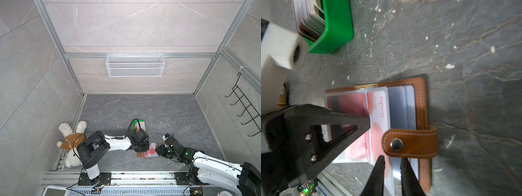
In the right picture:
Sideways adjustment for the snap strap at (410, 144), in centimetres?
right by 1.5 centimetres

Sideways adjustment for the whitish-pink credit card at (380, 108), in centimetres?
left by 1.3 centimetres

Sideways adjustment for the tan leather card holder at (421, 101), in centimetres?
right by 2.7 centimetres

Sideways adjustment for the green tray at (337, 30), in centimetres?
left by 6.4 centimetres

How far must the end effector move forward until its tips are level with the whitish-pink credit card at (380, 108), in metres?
0.042 metres

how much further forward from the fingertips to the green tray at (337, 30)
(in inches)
3.6 inches

